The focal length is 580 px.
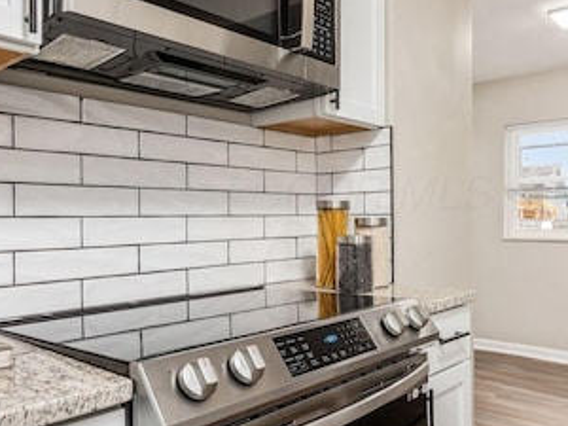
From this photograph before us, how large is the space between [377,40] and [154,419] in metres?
1.39

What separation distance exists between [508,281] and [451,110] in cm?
274

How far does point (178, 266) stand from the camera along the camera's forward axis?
1.73m

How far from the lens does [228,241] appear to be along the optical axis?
185cm

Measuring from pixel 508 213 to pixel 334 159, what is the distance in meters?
2.93

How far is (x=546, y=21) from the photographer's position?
3180 millimetres

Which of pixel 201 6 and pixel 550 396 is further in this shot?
pixel 550 396

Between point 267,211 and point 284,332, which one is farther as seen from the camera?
point 267,211

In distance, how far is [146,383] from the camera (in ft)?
2.98

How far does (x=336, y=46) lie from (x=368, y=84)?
27 cm

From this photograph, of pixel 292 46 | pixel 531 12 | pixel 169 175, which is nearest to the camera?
pixel 292 46

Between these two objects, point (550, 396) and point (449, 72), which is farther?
point (550, 396)

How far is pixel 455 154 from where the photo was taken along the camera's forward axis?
7.26 ft

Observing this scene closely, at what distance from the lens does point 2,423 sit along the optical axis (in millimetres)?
793

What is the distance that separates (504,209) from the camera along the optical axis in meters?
4.50

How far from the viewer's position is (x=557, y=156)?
425 centimetres

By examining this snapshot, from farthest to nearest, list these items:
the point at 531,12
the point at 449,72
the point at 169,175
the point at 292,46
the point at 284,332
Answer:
the point at 531,12
the point at 449,72
the point at 169,175
the point at 292,46
the point at 284,332

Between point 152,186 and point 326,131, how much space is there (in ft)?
2.11

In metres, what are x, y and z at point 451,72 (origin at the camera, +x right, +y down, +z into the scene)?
(0.66, -0.55, 2.18)

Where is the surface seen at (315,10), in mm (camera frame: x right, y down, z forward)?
(90, -541, 1528)

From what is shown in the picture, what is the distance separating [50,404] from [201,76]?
0.87 meters

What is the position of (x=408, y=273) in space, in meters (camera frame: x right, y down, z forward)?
(0.43, 0.21, 1.96)

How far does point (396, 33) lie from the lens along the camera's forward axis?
6.30 feet
